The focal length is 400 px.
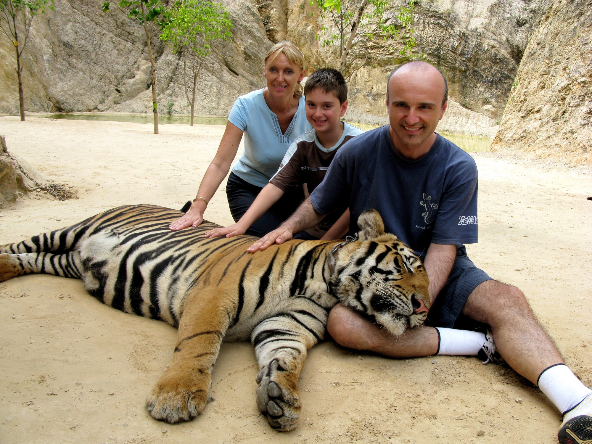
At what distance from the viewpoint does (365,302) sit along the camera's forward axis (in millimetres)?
2090

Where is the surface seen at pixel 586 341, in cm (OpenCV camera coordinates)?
(168, 69, 232)

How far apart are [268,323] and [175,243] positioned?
90 centimetres

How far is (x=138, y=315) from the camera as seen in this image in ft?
8.13

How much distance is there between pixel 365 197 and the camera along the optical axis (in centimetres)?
249

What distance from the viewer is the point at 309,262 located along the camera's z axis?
2320mm

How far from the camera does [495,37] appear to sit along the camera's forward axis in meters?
21.5

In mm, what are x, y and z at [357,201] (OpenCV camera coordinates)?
(388, -129, 2537)

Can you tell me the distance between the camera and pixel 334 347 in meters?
2.24

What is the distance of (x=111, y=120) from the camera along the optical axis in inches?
692

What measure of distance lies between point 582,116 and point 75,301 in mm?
10854

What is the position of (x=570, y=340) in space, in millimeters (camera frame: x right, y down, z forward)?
(1585, 686, 2326)

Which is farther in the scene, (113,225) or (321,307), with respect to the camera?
(113,225)

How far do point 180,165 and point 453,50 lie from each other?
731 inches

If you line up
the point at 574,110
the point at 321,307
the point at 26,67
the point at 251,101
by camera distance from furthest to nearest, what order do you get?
the point at 26,67 > the point at 574,110 > the point at 251,101 > the point at 321,307

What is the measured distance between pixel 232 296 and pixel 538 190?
283 inches

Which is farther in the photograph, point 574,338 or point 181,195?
point 181,195

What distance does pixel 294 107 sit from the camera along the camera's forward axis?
357cm

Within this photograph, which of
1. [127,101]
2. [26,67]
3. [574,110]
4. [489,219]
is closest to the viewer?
[489,219]

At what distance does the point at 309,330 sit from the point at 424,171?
3.65ft

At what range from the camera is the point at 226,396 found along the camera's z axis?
176cm

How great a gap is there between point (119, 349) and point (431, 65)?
2.23 metres

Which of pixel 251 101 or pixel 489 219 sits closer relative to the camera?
pixel 251 101
